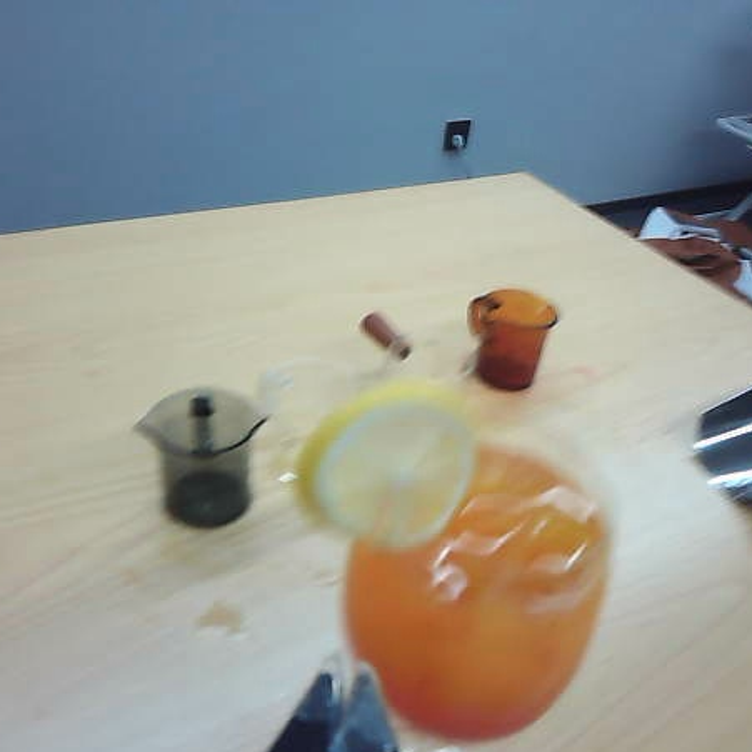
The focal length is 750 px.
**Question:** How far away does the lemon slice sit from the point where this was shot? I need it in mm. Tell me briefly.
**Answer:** It's roughly 195 millimeters from the lens.

